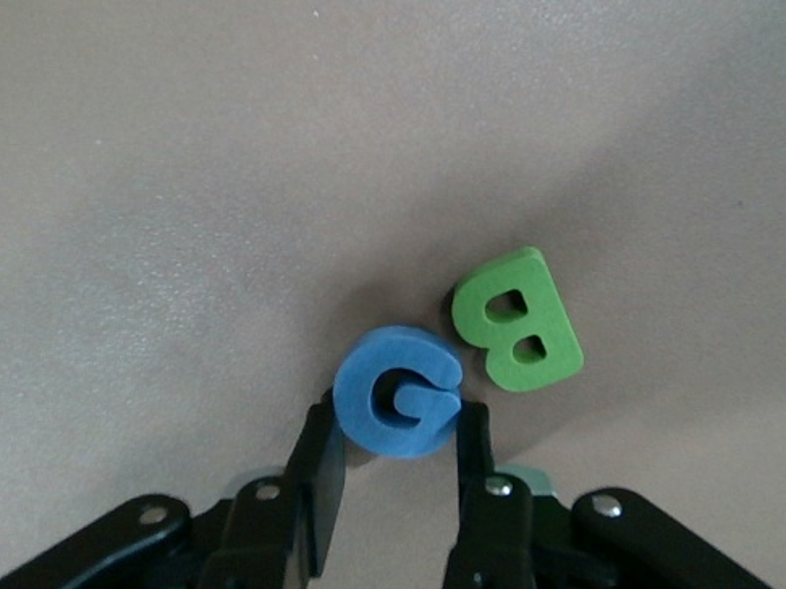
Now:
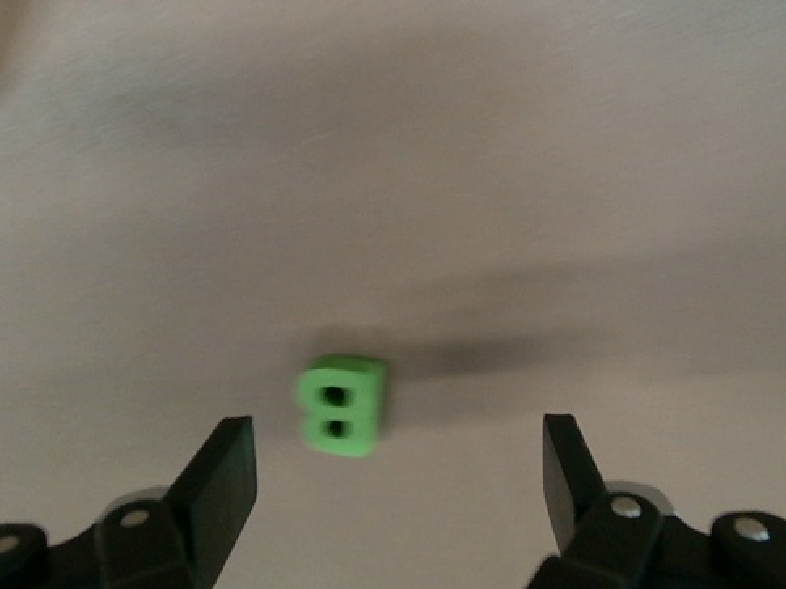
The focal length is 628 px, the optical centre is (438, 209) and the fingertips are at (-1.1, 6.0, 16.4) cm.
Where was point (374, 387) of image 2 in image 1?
[546, 274]
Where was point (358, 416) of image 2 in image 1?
[547, 320]
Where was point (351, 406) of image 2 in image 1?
[533, 311]
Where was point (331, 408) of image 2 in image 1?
[512, 323]
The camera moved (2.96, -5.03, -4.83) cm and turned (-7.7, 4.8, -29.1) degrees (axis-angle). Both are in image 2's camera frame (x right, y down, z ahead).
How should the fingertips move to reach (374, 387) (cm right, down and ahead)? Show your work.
Match in image 1: (546, 274)
Lens distortion: small
Without the rotation = (546, 274) rotated by (7.7, -4.8, 29.1) degrees = (470, 223)
Parallax in y = 223 - 387 = -164 px
Pixels from centre = 223 - 209 = 14 px
Depth = (focal length * move down - pixels from centre * move ahead) / parallax = (628 * (-5.03) - 14 * (-4.83)) / (-164) = (-3158.84 - (-67.62)) / (-164) = -3091.22 / (-164) = 18.8 cm
Right of the camera = (x - centre x) * depth / focal length = (374 - 438) * 18.8 / 628 = -1.9 cm
Down from the camera = (y - centre y) * depth / focal length = (387 - 209) * 18.8 / 628 = 5.3 cm
From the fingertips = (right, down, depth) - fingertips = (-1.9, 5.3, 18.8) - (-1.1, 6.0, 16.4) = (-0.8, -0.7, 2.4) cm
If I closed now, would that point be between the fingertips? no
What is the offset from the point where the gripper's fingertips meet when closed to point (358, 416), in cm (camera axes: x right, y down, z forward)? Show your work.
Match in image 1: (547, 320)
Lens distortion: small
Without the rotation = (547, 320) rotated by (7.7, -4.8, 29.1) degrees = (449, 262)
Parallax in y = 262 - 416 = -154 px
Pixels from centre = 262 - 209 = 53 px
Depth = (focal length * move down - pixels from centre * move ahead) / parallax = (628 * (-5.03) - 53 * (-4.83)) / (-154) = (-3158.84 - (-255.99)) / (-154) = -2902.85 / (-154) = 18.8 cm
Right of the camera = (x - centre x) * depth / focal length = (358 - 438) * 18.8 / 628 = -2.4 cm
Down from the camera = (y - centre y) * depth / focal length = (416 - 209) * 18.8 / 628 = 6.2 cm
From the fingertips = (right, down, depth) - fingertips = (-2.4, 6.2, 18.8) - (-1.1, 6.0, 16.4) = (-1.3, 0.2, 2.4) cm
If I closed now, would that point be between the fingertips? no
